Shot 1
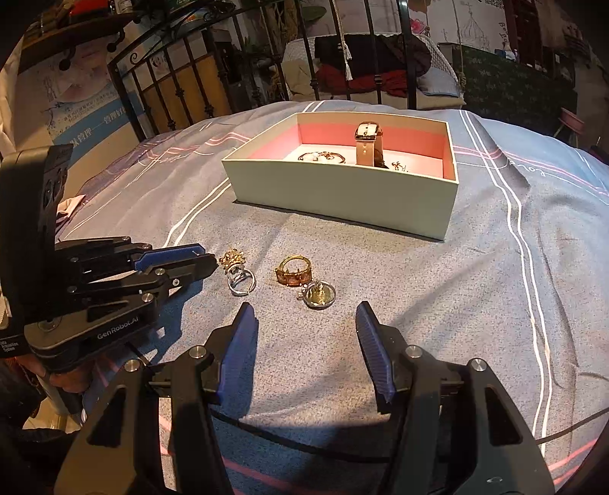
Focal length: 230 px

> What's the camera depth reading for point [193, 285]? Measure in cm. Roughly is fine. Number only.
16
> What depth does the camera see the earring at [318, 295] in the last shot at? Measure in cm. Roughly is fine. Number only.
14
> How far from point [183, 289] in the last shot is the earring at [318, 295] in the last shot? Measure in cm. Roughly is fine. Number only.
10
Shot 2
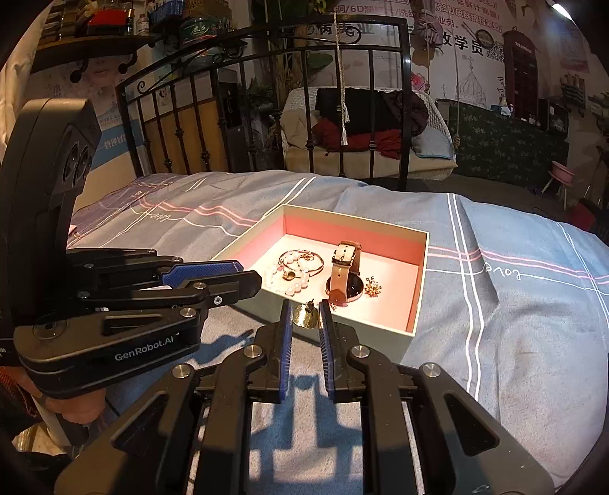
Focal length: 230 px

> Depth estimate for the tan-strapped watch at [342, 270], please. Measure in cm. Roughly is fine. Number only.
21
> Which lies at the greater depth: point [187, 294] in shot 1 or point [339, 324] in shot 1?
point [187, 294] in shot 1
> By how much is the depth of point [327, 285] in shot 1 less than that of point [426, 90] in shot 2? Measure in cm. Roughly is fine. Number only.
165
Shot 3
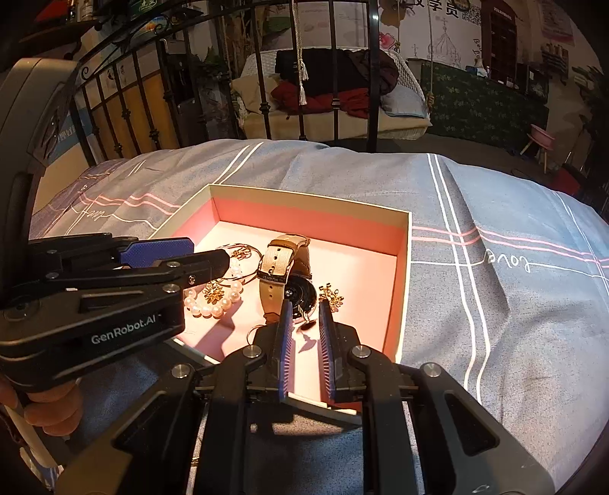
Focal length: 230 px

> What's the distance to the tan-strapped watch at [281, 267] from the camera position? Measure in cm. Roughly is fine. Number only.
13
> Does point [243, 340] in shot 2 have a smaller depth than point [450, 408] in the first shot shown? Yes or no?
No
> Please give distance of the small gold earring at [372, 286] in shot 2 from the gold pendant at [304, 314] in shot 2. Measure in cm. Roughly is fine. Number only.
14
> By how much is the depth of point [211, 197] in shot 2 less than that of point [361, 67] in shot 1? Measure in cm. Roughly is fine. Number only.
62
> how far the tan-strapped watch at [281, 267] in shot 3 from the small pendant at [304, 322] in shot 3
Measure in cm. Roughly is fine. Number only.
5
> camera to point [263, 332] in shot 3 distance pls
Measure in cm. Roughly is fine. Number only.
9
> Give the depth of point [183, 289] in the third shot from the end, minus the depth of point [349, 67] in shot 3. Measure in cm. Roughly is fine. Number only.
-94
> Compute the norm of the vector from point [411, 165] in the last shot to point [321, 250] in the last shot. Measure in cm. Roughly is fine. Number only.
21
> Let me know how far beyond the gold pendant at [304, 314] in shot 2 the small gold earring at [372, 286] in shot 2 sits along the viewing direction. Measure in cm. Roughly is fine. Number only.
12
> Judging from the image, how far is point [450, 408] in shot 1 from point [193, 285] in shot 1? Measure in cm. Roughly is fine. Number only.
17
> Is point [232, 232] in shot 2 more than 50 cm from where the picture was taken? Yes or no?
No
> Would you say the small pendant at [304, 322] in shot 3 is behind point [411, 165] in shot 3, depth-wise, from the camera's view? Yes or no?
No
